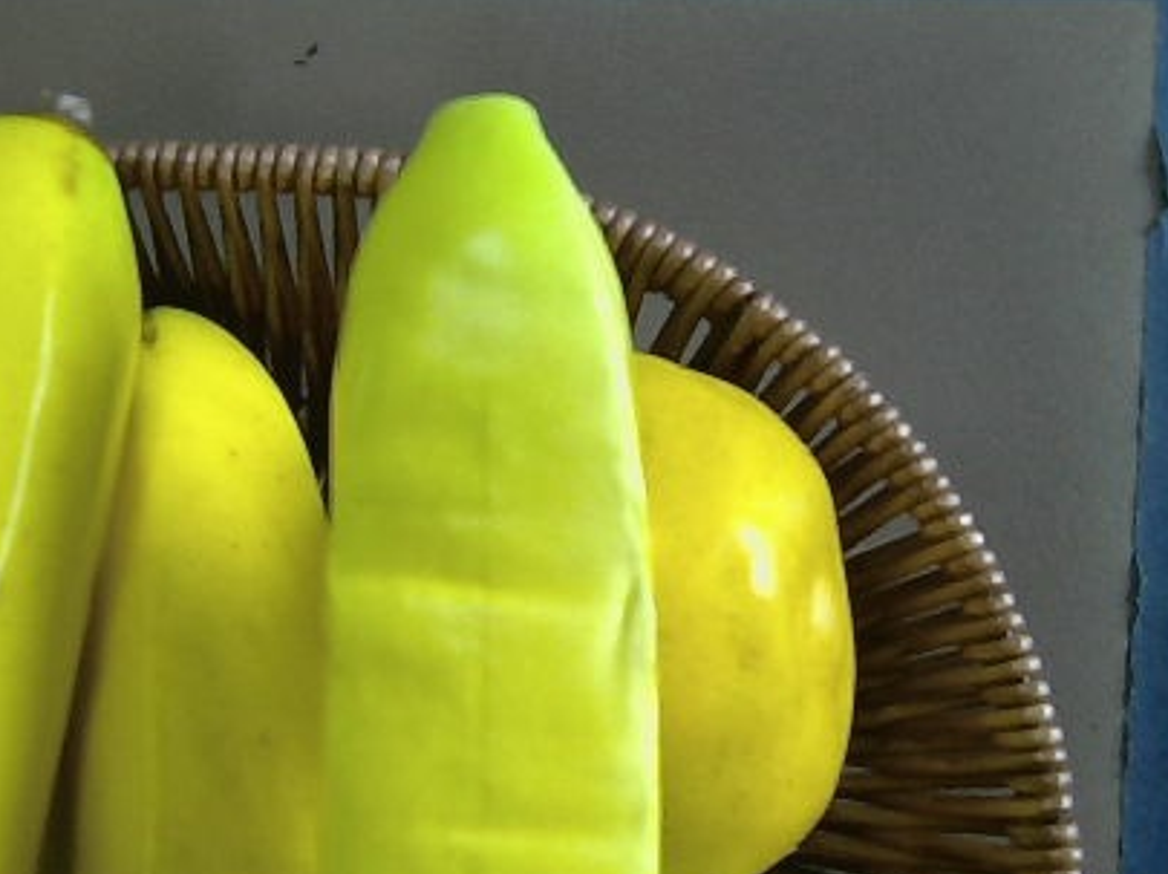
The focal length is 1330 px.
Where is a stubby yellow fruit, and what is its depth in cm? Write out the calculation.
Pixel: (754, 624)
Edge pixels: (736, 388), (763, 869)
Span in pixels = sqrt((763 - 736)^2 + (869 - 388)^2) = 482 px
Real span ≈ 6.6 cm
Distance = focal length * real span / span in pixels = 1330 * 6.6 / 482 = 18.2 cm
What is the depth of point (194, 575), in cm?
16.3
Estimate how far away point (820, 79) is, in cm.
24.3
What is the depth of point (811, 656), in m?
0.17
